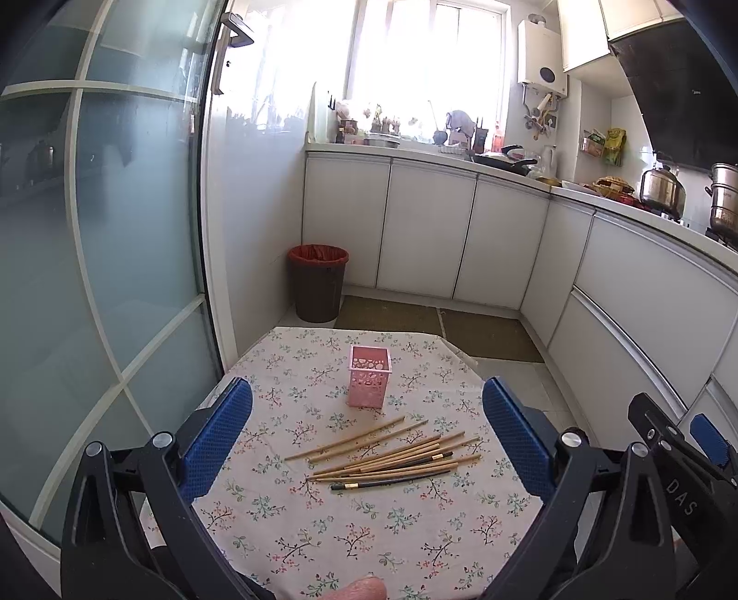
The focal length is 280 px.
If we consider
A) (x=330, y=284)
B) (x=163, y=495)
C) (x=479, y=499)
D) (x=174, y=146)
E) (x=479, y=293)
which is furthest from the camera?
(x=479, y=293)

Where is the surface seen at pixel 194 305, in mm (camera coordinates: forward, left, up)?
(449, 318, -6)

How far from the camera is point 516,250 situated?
4.140 feet

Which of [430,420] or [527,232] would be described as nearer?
[430,420]

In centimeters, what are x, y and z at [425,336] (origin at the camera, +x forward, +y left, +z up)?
(74.8, -15.0, -9.2)

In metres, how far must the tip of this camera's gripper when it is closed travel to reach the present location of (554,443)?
0.09

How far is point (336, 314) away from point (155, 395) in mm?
980

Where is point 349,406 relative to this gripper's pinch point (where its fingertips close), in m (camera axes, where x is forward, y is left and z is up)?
(0.396, 0.037, -0.168)

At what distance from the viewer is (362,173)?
1188 mm

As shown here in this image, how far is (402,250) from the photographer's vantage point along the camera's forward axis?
1.34 metres

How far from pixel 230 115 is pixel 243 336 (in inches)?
27.28

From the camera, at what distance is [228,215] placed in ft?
2.26

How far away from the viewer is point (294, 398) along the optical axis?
0.53 metres

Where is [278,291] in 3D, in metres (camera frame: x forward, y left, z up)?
(1.171, 0.385, 0.043)

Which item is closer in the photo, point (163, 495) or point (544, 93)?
point (163, 495)

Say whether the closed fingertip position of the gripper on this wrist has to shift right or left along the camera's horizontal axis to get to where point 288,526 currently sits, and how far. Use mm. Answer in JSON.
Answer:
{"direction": "left", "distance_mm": 112}

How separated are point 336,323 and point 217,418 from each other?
118.9cm

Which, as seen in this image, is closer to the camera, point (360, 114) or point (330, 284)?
point (330, 284)

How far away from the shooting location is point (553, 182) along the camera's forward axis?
4.164 feet

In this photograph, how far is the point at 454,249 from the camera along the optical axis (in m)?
1.31

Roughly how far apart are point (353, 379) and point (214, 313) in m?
0.31

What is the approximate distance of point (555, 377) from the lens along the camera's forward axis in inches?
39.46

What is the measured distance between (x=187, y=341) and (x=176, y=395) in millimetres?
103

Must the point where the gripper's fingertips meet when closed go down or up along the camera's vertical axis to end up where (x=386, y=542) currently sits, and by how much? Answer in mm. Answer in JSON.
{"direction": "down", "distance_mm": 297}

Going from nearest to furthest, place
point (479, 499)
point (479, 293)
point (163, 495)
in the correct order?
point (163, 495), point (479, 499), point (479, 293)

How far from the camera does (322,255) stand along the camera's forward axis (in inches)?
51.78

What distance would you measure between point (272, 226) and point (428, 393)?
0.81 m
